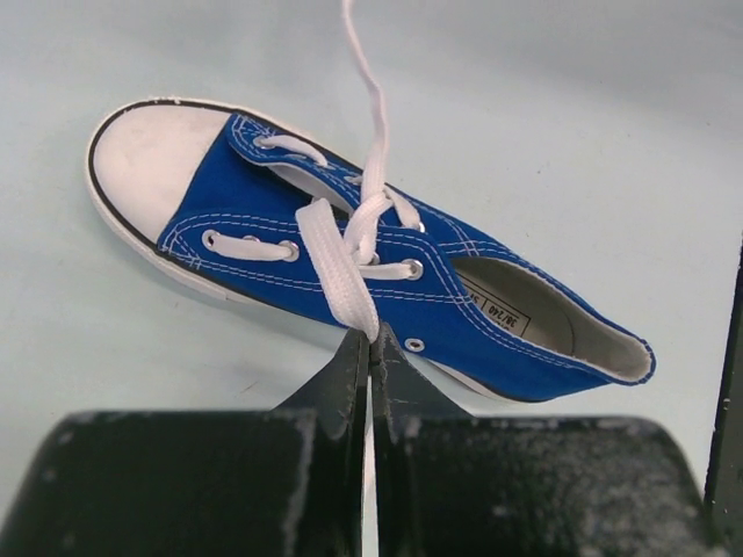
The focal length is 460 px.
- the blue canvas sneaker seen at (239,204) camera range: 19.1 cm
